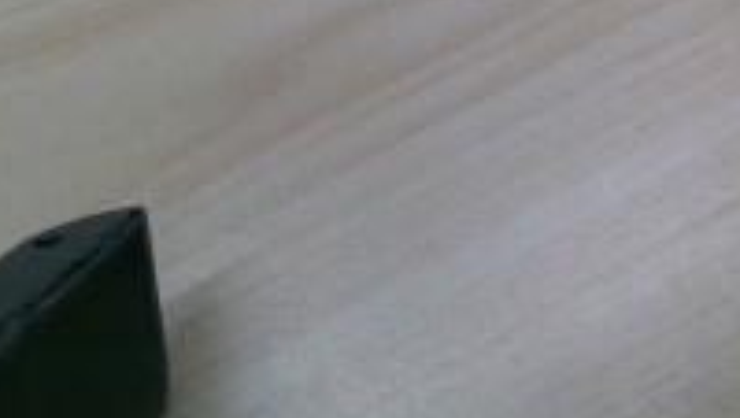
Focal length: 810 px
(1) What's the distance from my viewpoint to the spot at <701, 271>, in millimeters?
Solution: 103
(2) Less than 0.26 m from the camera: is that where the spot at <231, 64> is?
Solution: yep
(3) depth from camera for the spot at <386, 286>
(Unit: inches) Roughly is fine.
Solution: 4
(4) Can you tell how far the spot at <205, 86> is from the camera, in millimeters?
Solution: 124
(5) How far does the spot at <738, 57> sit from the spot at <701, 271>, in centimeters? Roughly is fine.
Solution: 4
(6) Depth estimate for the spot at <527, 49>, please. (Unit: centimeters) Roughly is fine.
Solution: 12
